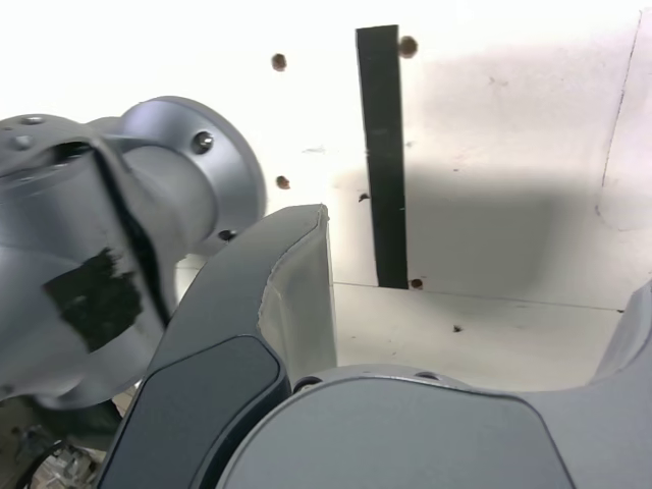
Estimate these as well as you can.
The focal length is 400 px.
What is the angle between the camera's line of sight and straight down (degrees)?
around 37 deg

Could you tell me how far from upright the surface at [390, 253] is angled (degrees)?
around 89 deg

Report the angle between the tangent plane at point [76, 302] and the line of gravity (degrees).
around 8 deg

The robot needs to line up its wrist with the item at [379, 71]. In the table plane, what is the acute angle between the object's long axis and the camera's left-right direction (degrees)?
around 82 deg

